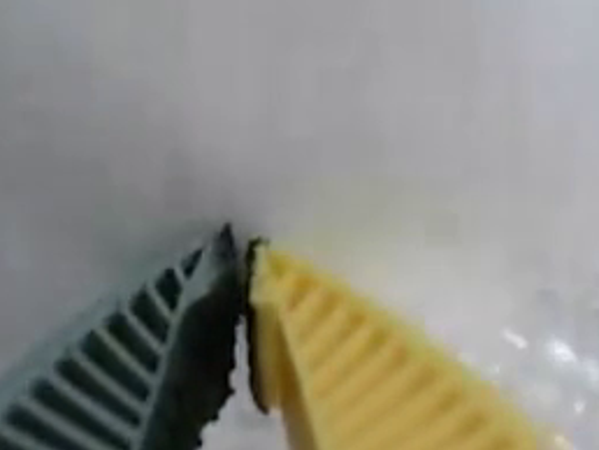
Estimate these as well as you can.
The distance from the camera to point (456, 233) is 0.137 m.
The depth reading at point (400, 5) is 0.126 m.
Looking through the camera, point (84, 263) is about 0.136 m away.
